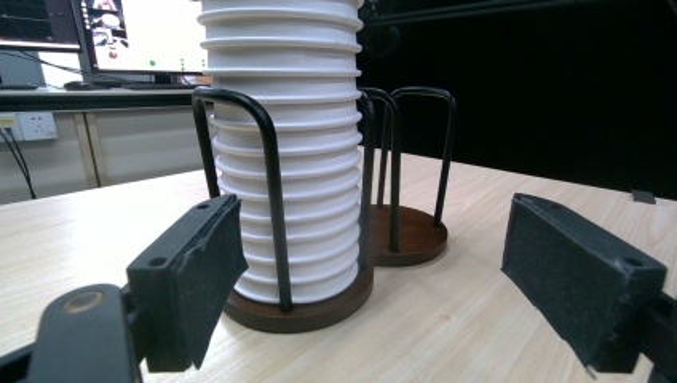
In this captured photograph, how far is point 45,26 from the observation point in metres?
1.38

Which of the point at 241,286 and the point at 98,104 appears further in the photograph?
the point at 98,104

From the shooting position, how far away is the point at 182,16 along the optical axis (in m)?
1.63

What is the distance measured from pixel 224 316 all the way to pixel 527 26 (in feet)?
3.92

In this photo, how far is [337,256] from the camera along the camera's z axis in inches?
8.04

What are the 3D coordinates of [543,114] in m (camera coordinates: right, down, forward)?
(0.630, -0.239, 1.059)

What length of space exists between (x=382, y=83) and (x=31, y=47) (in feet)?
4.68

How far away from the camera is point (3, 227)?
1.053 feet

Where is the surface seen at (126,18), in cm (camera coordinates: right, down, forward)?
(-92.9, -76.1, 150.7)

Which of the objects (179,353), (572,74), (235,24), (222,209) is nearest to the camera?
(179,353)

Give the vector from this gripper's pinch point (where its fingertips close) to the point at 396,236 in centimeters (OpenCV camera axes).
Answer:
(3.5, 2.7, 15.1)

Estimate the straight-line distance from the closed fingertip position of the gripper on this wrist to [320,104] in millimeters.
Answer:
79

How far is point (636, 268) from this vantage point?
6.1cm

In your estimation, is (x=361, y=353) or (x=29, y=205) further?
(x=29, y=205)

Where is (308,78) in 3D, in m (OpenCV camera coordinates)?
(-0.014, -0.054, 0.166)

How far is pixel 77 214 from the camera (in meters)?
0.35

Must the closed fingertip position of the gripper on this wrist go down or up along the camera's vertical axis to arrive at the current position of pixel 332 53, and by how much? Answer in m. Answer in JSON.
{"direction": "up", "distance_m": 0.075}

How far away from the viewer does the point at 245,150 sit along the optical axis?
17.3 centimetres

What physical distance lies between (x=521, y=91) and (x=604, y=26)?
9.90 inches

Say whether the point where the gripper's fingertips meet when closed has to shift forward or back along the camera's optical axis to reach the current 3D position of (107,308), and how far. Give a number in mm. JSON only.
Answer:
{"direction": "back", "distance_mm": 55}

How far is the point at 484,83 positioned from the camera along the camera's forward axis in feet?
3.86

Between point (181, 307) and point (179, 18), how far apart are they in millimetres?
1911

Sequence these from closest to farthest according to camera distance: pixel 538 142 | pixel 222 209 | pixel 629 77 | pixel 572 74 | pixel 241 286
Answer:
pixel 222 209 → pixel 241 286 → pixel 629 77 → pixel 572 74 → pixel 538 142

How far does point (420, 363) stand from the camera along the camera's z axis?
0.580ft

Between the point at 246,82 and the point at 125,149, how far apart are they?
1.44m

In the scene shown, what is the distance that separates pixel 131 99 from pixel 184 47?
709 mm
